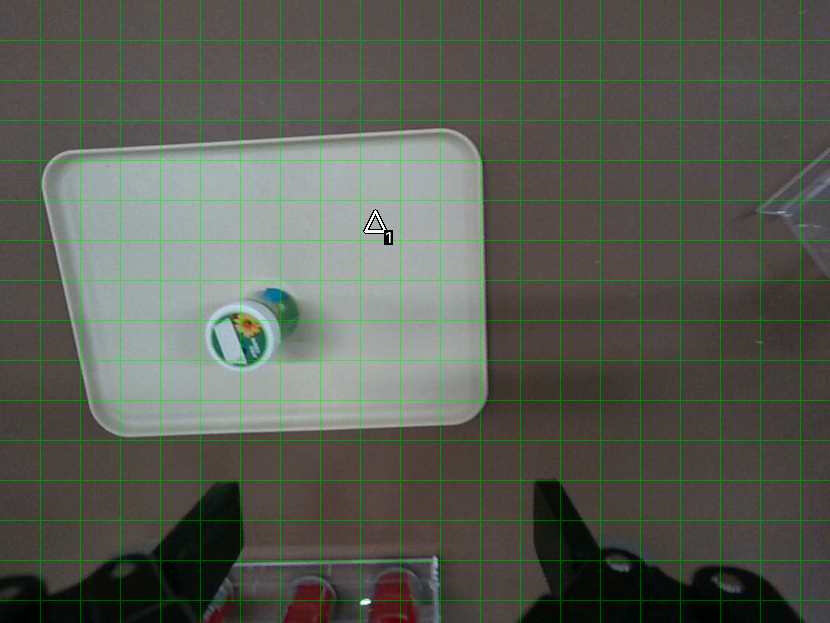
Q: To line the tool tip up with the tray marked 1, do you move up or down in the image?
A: up
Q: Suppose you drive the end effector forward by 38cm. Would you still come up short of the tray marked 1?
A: no
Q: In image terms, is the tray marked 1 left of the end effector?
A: yes
